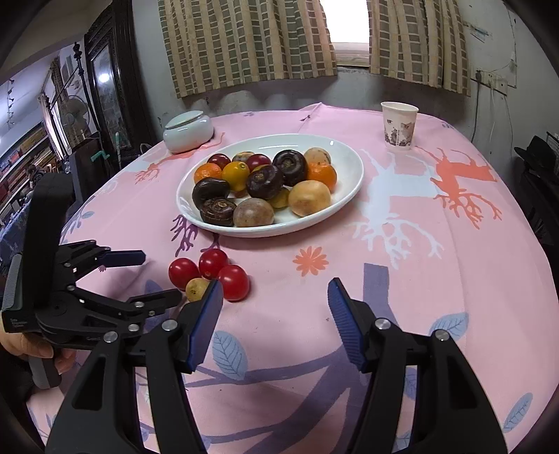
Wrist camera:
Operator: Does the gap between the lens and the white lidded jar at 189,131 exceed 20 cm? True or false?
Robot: True
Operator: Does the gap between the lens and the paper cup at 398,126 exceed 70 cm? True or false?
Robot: False
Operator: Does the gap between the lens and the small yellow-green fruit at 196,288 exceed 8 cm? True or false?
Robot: True
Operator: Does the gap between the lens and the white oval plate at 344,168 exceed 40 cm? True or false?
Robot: False
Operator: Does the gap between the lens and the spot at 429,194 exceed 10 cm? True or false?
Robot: True
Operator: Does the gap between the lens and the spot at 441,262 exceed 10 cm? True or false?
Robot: True
